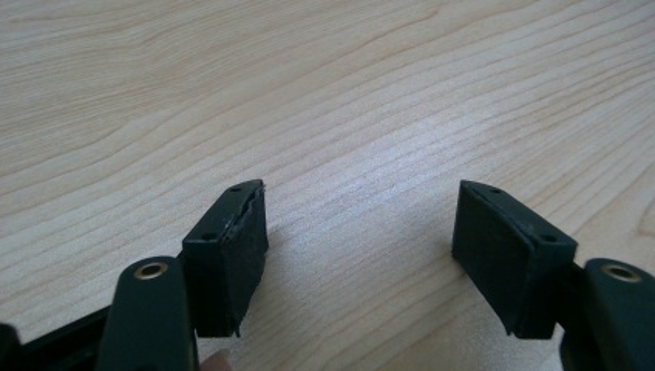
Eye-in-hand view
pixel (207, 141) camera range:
12.8cm.
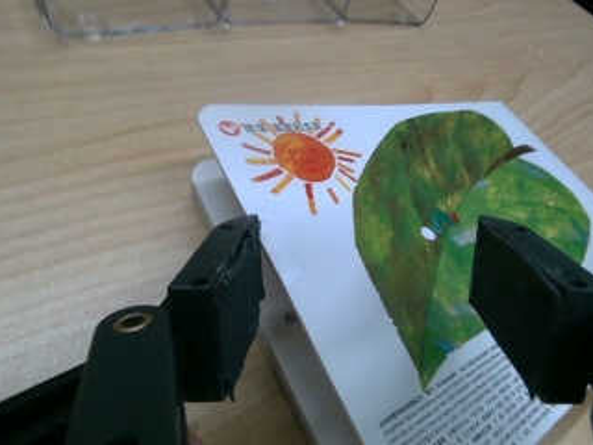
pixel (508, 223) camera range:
8.8cm.
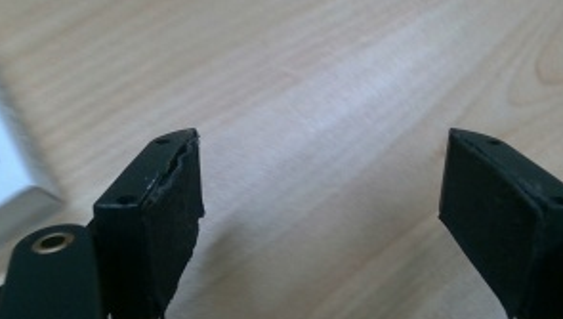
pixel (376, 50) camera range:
14.4cm.
